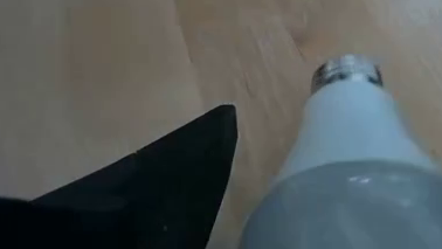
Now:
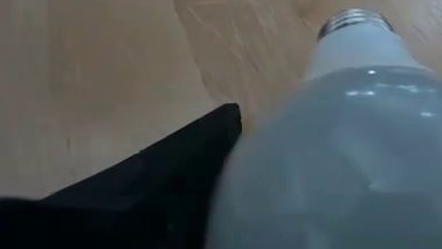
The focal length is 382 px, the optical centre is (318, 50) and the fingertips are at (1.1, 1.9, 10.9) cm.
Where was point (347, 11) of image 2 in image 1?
[342, 57]
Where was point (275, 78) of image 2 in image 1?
[269, 106]
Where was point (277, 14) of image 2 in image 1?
[275, 40]
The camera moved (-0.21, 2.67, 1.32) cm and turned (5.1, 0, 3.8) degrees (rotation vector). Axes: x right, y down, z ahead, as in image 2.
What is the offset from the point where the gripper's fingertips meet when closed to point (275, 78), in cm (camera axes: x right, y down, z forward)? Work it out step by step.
Match in image 1: (269, 106)
Lens distortion: small
Corrected for the turn = (269, 106) rotated by (-5.1, 0, -3.8) degrees = (273, 144)
Parallax in y = 144 - 78 = 66 px
Pixels from centre = 144 - 50 = 94 px
Depth = (focal length * move down - pixels from centre * move ahead) / parallax = (382 * 2.67 - 94 * 1.32) / 66 = (1019.94 - 124.08) / 66 = 895.86 / 66 = 13.6 cm
Right of the camera = (x - centre x) * depth / focal length = (275 - 318) * 13.6 / 382 = -1.5 cm
Down from the camera = (y - centre y) * depth / focal length = (78 - 50) * 13.6 / 382 = 1.0 cm
Offset = (right, down, depth) - fingertips = (-1.5, 1.0, 13.6) - (1.1, 1.9, 10.9) = (-2.6, -0.9, 2.7) cm
Would closing now pinch that exact spot? no
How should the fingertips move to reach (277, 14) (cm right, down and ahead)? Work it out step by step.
Match in image 1: (275, 40)
Lens distortion: small
Corrected for the turn = (275, 40) rotated by (-5.1, 0, -3.8) degrees = (275, 77)
Parallax in y = 77 - 14 = 63 px
Pixels from centre = 77 - 50 = 27 px
Depth = (focal length * move down - pixels from centre * move ahead) / parallax = (382 * 2.67 - 27 * 1.32) / 63 = (1019.94 - 35.64) / 63 = 984.3 / 63 = 15.6 cm
Right of the camera = (x - centre x) * depth / focal length = (277 - 318) * 15.6 / 382 = -1.7 cm
Down from the camera = (y - centre y) * depth / focal length = (14 - 50) * 15.6 / 382 = -1.5 cm
Offset = (right, down, depth) - fingertips = (-1.7, -1.5, 15.6) - (1.1, 1.9, 10.9) = (-2.8, -3.4, 4.7) cm
Would closing now pinch that exact spot? no
